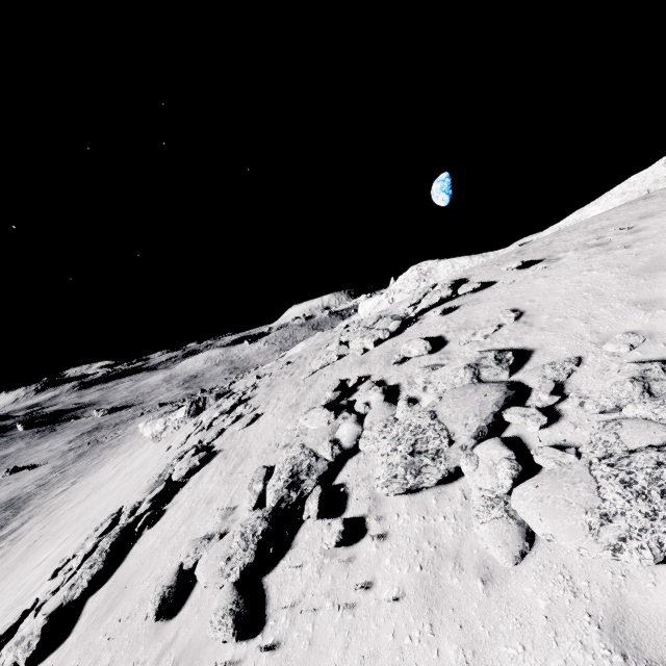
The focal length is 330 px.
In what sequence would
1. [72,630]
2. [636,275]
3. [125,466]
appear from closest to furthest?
[636,275] → [72,630] → [125,466]

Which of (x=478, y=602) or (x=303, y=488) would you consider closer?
(x=478, y=602)

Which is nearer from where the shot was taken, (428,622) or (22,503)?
(428,622)

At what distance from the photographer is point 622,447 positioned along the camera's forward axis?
4.26 m

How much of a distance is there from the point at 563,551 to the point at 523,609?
80 cm

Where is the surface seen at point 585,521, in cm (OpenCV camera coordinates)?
(289, 217, 382)

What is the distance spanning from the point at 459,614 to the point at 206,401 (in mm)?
29532

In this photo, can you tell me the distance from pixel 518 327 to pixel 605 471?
4446 mm

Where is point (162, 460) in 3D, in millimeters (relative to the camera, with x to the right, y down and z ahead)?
(-10171, 7620, 19906)

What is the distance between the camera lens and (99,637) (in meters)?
7.39

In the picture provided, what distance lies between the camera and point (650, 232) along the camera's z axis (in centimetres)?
834

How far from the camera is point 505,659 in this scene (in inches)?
136

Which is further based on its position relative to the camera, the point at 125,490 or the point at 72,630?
the point at 125,490

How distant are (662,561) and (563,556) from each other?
881mm

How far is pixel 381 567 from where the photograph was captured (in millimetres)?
5051

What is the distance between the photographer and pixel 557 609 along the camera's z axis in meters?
3.55

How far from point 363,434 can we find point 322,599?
3197 mm

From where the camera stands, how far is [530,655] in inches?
133

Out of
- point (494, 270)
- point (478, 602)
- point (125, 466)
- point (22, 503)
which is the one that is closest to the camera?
point (478, 602)

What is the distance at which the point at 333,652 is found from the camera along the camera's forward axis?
4484 millimetres

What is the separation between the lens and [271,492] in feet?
24.8

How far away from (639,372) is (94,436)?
283ft

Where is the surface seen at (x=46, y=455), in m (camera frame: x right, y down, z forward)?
(-55.37, 23.61, 64.31)
